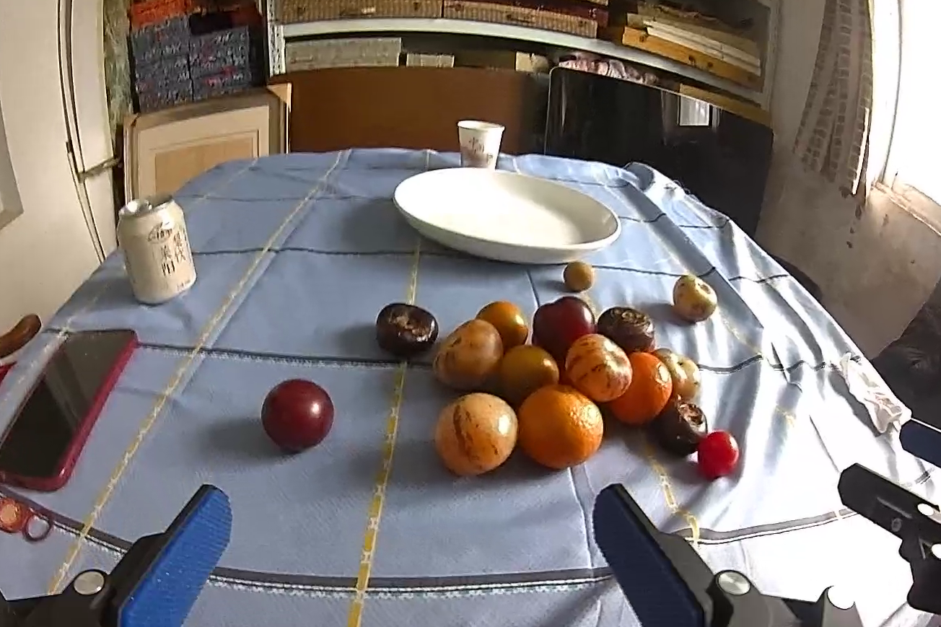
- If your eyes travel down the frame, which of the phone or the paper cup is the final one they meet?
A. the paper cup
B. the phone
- B
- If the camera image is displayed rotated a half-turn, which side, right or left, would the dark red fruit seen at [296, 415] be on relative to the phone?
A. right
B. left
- B
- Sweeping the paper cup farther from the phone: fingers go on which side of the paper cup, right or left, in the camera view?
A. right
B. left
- B
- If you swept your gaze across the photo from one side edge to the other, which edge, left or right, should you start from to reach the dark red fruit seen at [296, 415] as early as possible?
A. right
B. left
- B
